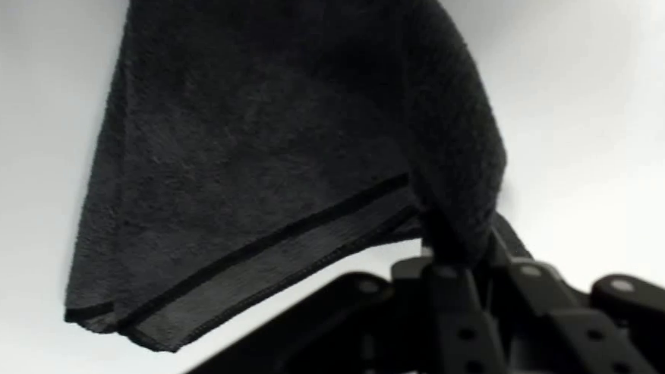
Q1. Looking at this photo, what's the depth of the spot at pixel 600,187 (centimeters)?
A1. 23.2 centimeters

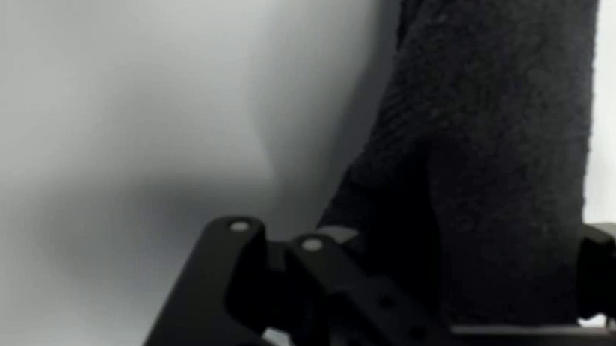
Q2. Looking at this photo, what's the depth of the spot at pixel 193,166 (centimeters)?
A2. 19.2 centimeters

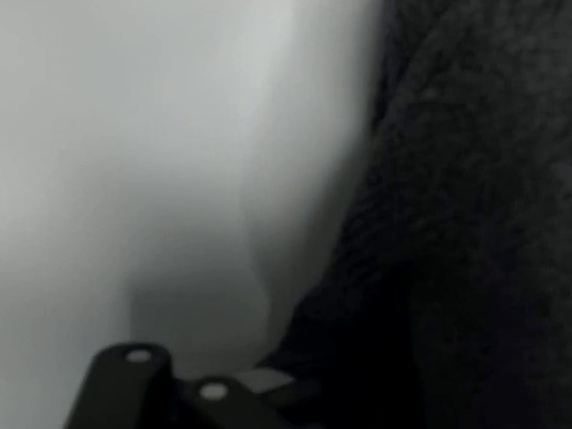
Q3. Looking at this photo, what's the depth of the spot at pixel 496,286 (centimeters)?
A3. 12.1 centimeters

